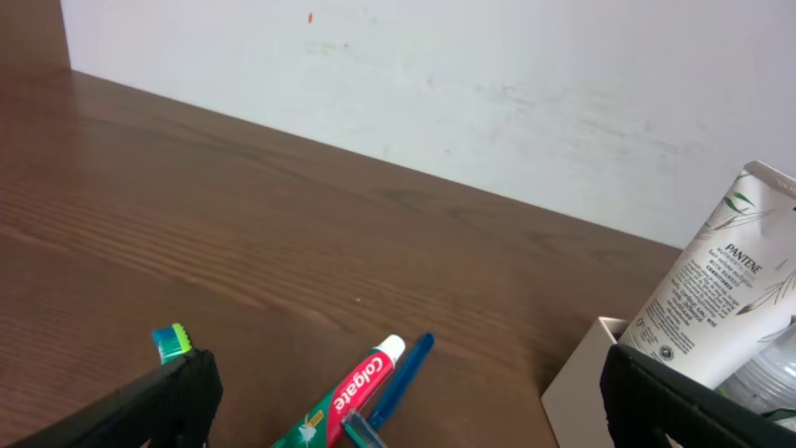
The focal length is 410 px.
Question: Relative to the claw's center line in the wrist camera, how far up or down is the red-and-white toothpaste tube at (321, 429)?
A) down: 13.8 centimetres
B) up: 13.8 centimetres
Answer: A

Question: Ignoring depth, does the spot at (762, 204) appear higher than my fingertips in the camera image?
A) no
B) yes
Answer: B

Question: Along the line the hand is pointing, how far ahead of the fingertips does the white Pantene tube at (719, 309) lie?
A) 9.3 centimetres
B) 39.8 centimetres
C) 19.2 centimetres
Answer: A

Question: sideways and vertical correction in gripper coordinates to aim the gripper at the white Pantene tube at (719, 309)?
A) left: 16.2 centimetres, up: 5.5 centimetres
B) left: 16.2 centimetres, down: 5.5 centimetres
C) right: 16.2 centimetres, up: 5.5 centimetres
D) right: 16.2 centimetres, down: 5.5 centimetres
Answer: D

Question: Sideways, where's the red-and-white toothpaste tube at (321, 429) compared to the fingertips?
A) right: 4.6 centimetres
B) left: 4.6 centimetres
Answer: B

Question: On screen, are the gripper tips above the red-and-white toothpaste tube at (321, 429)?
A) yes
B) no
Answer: A

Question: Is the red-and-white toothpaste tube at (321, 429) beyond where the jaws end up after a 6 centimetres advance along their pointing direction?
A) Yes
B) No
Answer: A

